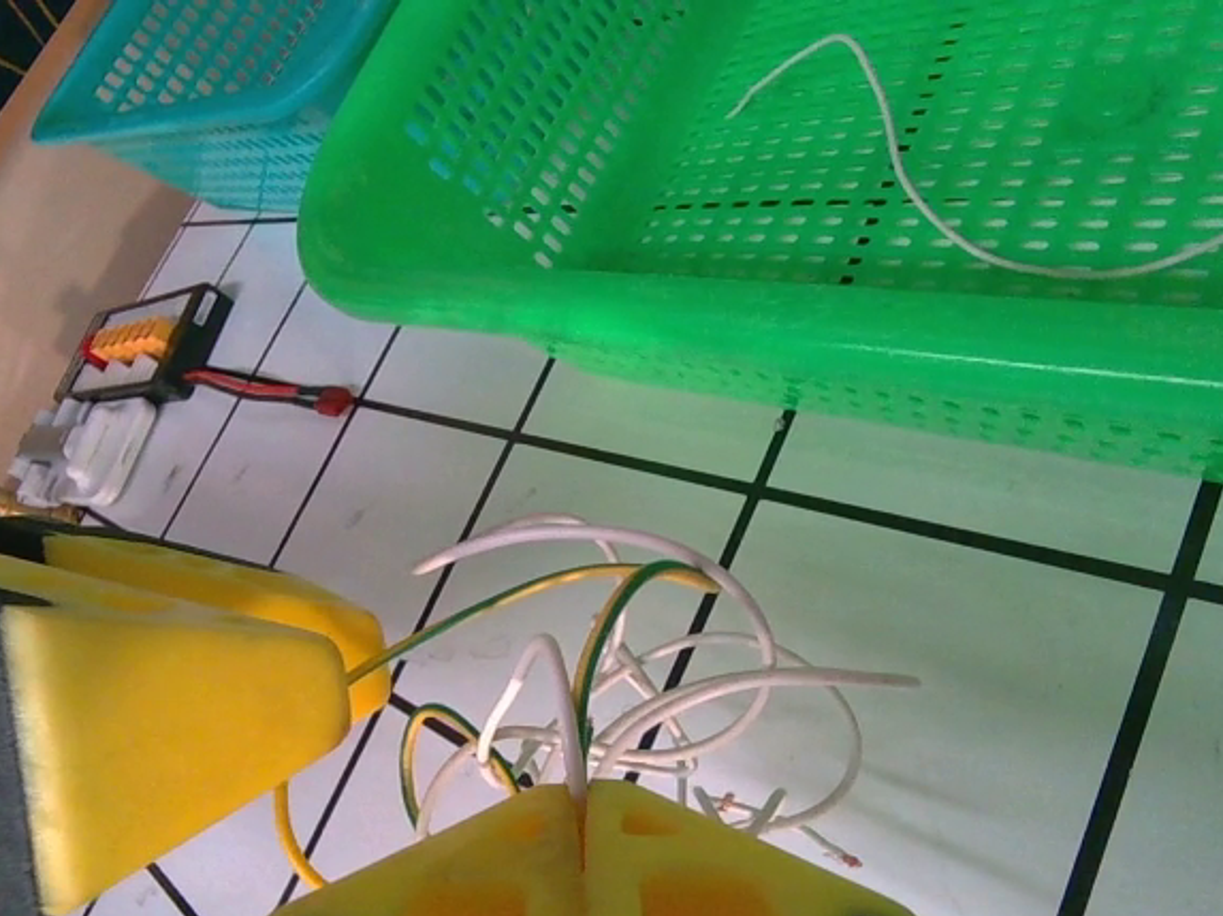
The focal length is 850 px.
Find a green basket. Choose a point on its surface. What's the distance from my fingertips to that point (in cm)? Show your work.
Where the fingertips would meet: pixel (579, 832), depth ≈ 9.3 cm
Green basket: pixel (534, 169), depth ≈ 29.2 cm
Ahead = object depth − fingertip depth = 29.2 − 9.3 = 19.9 cm
Right of the fingertips ≈ -1.1 cm
Down from the fingertips ≈ -15.6 cm
Total distance = √(ahead² + right² + down²) = √(19.9² + (-1.1)² + (-15.6)²) = 25.3 cm
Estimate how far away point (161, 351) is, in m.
0.473
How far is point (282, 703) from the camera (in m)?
0.108
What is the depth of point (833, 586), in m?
0.212
